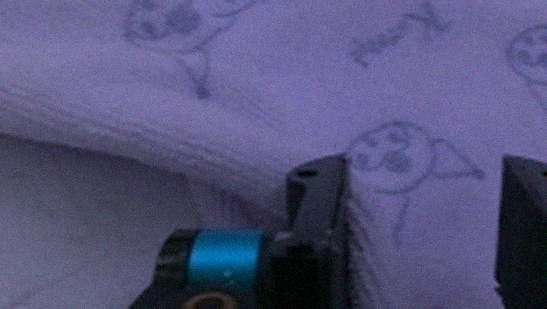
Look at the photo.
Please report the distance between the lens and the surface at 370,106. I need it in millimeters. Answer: 131
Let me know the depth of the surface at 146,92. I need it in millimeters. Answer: 107
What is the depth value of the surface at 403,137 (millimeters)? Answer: 125
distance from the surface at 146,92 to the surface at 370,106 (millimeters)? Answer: 48
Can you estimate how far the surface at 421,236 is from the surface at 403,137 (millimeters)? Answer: 25
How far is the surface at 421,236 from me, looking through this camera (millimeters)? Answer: 108
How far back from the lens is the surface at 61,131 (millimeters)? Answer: 103
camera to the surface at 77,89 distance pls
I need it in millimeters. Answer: 105
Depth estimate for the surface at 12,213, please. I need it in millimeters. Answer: 120
